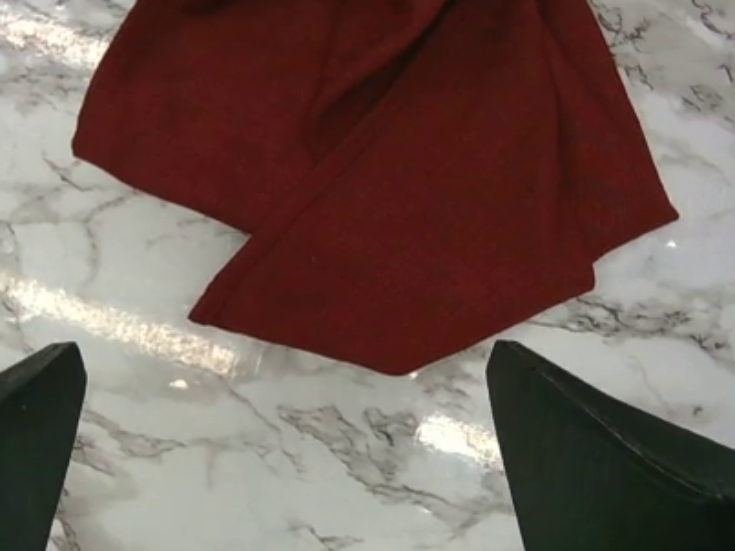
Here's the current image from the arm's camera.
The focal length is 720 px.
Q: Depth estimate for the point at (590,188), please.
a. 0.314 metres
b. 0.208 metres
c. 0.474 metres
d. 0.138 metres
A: a. 0.314 metres
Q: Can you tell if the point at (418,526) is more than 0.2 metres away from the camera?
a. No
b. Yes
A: b. Yes
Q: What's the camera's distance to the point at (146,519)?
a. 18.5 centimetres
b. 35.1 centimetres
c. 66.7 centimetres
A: b. 35.1 centimetres
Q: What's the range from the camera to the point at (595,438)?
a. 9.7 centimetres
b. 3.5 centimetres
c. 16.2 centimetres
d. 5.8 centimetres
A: a. 9.7 centimetres
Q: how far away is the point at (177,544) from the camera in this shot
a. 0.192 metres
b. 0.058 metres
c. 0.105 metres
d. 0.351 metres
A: d. 0.351 metres
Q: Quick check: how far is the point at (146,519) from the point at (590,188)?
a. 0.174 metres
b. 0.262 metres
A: b. 0.262 metres
